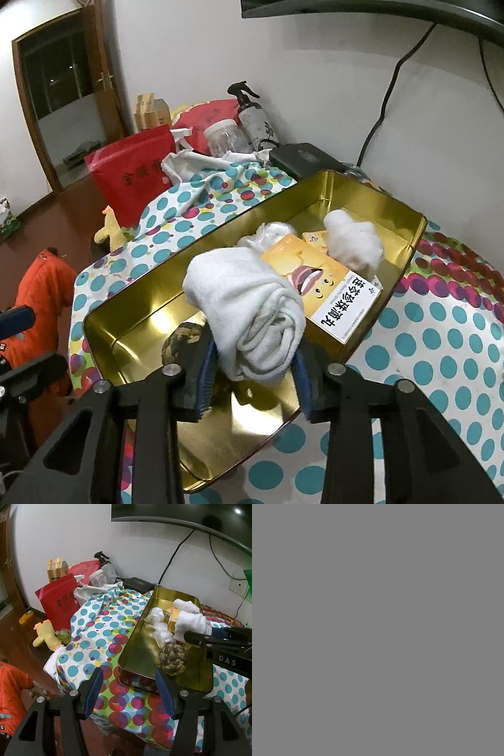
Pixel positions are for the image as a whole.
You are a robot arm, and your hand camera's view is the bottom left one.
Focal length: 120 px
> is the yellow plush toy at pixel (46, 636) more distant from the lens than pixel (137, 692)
Yes
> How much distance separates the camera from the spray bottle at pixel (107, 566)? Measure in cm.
Approximately 47.8 cm
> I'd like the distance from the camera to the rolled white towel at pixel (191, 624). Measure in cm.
Approximately 15.8 cm
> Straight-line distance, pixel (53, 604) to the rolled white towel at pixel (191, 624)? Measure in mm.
Approximately 365 mm
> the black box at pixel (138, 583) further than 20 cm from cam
Yes
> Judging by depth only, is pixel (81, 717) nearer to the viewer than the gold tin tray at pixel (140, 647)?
Yes
